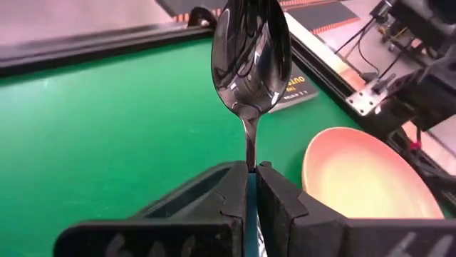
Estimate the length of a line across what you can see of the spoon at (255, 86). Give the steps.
Actual size ≈ 3.5 cm
Opposite edges: (214, 86), (286, 86)
Size in pixels = 286 − 214 = 72 px
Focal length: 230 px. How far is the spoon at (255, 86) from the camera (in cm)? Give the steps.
Distance = focal length × actual size / size in pixels = 230 × 3.5 / 72 = 11.2 cm
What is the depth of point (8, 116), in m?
0.280
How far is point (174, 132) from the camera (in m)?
0.336
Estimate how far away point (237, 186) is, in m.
0.076
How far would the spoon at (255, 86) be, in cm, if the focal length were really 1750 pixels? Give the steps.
Distance = focal length × actual size / size in pixels = 1750 × 3.5 / 72 = 85.1 cm
